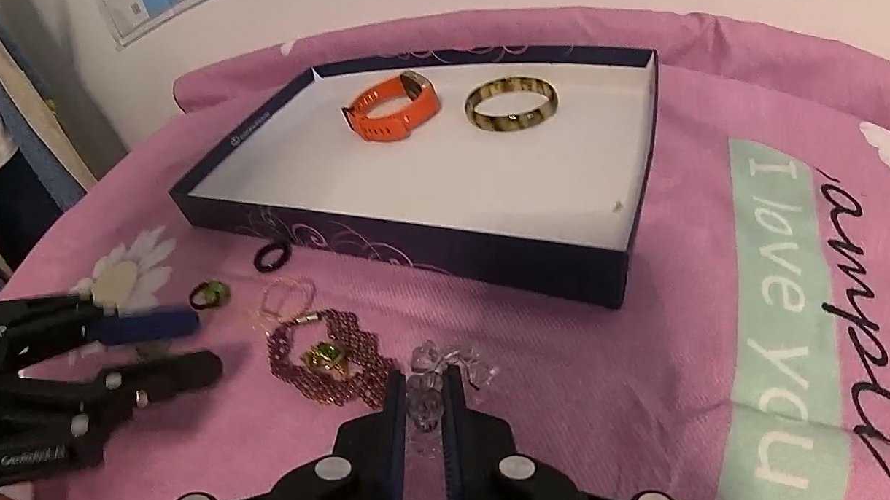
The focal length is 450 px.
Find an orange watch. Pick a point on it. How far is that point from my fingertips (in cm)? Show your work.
Where the fingertips would meet: at (424, 396), depth ~ 12.9 cm
Orange watch: at (411, 86), depth ~ 30.6 cm
Forward = object depth - fingertip depth = 30.6 - 12.9 = 17.7 cm
Right of the fingertips ~ -0.8 cm
Down from the fingertips ~ -17.2 cm
Total distance = sqrt(forward**2 + right**2 + down**2) = sqrt(17.7**2 + (-0.8)**2 + (-17.2)**2) = 24.7 cm
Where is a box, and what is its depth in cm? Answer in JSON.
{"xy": [536, 208], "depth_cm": 21.1}
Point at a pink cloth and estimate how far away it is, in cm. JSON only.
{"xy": [621, 399], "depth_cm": 13.6}
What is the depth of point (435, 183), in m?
0.24
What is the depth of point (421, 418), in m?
0.14
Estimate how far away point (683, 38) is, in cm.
26.0
